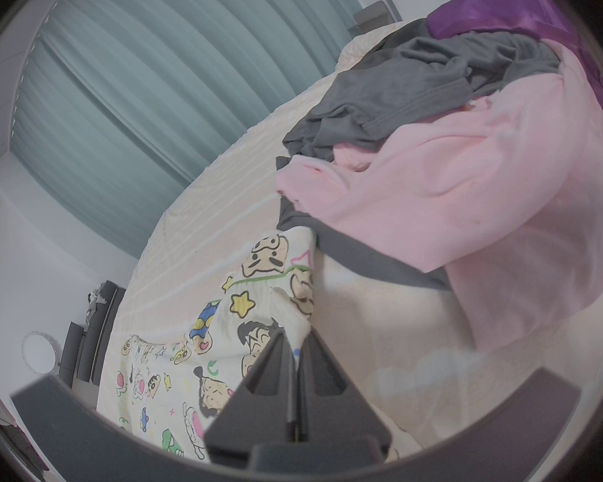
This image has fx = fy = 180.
- Has the spot at <218, 229> got more than 70 cm of space between it and the camera?
= no
- the depth at the spot at <389, 278> (cm)?
= 10.6
- How far off is the spot at <175, 377> from whoever took this picture (cm)?
= 13.2
- depth check: the spot at <217, 346> beyond the spot at <249, 237>?
= no
